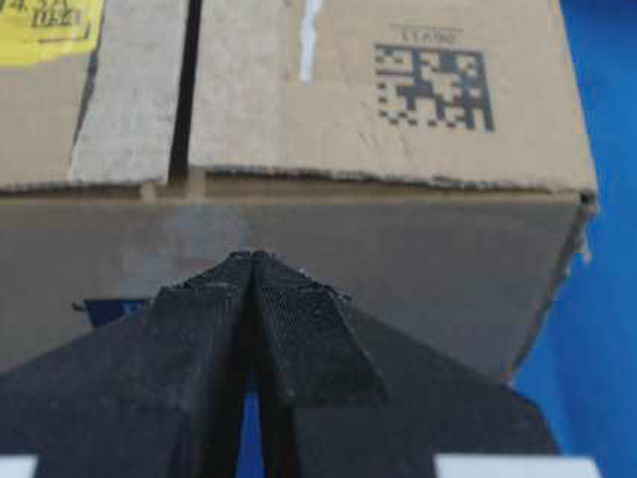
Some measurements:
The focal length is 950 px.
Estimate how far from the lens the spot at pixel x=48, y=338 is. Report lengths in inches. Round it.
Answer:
11 in, roughly.
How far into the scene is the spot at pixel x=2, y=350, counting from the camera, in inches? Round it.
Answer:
Around 11 in.
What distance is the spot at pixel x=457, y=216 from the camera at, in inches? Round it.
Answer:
Estimated at 9 in.
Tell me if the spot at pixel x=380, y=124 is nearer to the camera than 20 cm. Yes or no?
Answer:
No
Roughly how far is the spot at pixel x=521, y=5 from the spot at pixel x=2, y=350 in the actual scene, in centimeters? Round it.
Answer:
Around 18 cm.
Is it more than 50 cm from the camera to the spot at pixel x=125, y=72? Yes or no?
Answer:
No
